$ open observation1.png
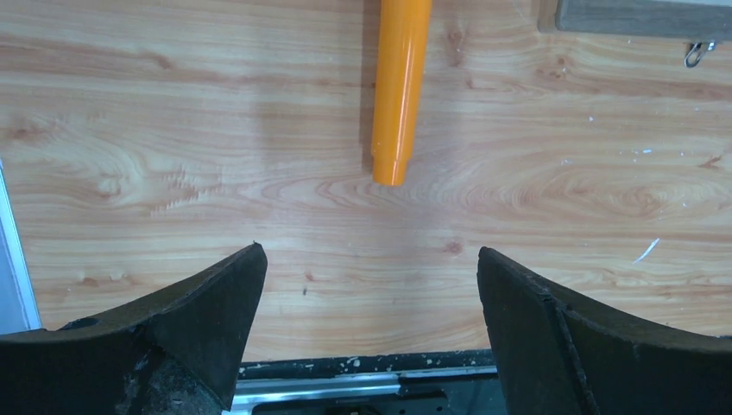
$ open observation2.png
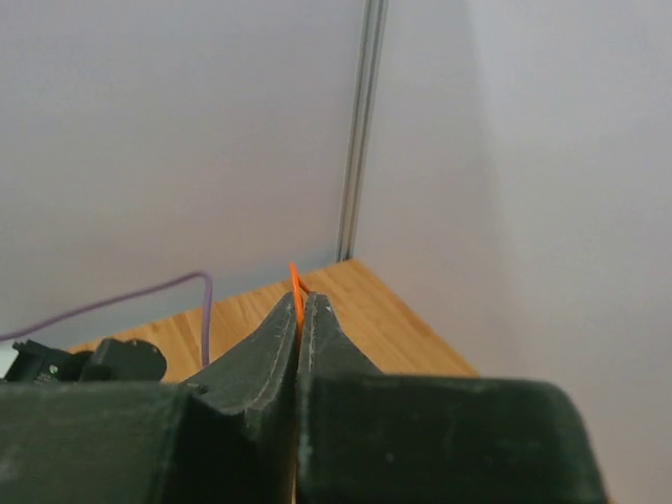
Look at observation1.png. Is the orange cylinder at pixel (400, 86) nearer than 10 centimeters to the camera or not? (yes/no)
No.
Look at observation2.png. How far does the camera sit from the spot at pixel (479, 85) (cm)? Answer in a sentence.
It's roughly 70.5 centimeters from the lens.
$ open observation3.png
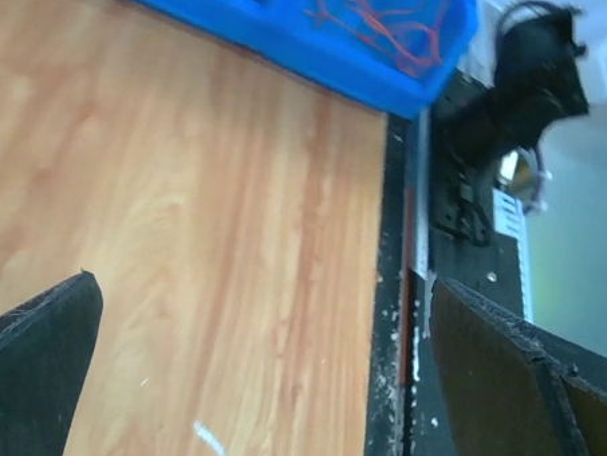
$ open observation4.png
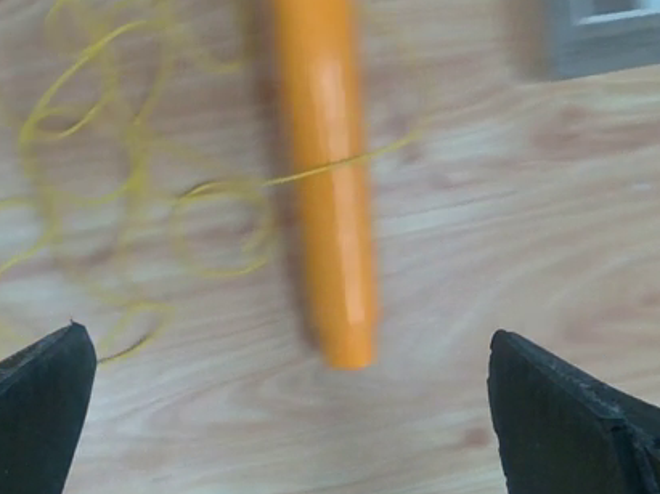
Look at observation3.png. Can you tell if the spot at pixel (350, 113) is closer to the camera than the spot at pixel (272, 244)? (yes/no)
No.
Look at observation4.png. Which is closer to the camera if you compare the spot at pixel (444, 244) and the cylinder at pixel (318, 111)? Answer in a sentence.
The closer one is the cylinder at pixel (318, 111).
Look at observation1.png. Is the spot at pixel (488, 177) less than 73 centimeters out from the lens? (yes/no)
Yes.
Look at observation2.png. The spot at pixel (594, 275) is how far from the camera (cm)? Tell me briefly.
Estimated at 62.8 centimeters.
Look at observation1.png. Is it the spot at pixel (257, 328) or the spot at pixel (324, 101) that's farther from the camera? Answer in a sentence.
The spot at pixel (257, 328) is further.
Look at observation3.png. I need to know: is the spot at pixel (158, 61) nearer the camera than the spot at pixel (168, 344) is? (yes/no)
No.
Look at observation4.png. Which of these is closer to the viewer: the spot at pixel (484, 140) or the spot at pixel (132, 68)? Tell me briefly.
the spot at pixel (132, 68)
